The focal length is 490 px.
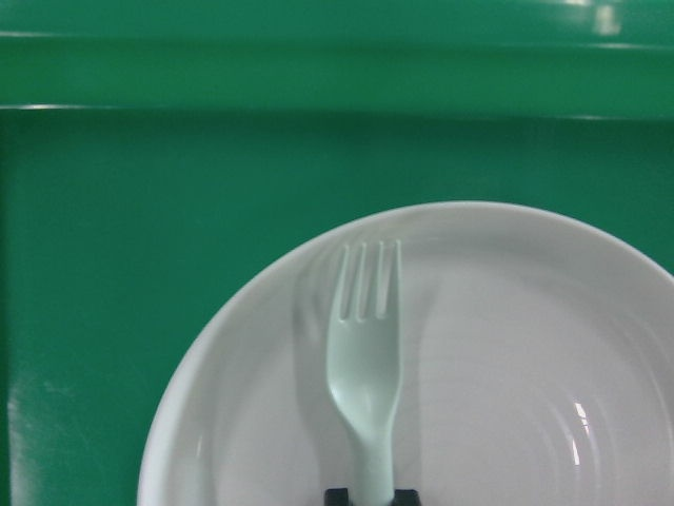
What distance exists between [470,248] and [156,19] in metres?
0.106

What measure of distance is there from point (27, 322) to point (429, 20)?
15.0 centimetres

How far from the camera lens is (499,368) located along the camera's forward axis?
6.20 inches

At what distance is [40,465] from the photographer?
15.9cm

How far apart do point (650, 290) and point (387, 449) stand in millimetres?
94

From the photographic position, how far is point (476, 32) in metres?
0.127

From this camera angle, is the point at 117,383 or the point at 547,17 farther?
the point at 117,383

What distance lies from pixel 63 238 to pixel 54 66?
0.052m

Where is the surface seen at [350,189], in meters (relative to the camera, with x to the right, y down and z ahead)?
(0.004, -0.021, 0.155)

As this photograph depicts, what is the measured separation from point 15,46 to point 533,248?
153 mm

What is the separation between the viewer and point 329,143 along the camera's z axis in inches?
6.06

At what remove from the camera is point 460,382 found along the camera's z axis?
15.7 cm

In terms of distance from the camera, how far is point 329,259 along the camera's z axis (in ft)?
0.476

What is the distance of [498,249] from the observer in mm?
151

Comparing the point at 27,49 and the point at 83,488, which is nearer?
the point at 27,49

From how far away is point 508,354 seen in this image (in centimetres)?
15.7

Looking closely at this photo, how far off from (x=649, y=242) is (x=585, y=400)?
0.181 ft

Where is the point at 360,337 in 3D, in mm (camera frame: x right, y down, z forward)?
(7, 25, 151)

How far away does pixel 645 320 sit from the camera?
0.505ft

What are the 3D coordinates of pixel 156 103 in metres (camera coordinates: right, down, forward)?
(-0.055, -0.046, 0.150)
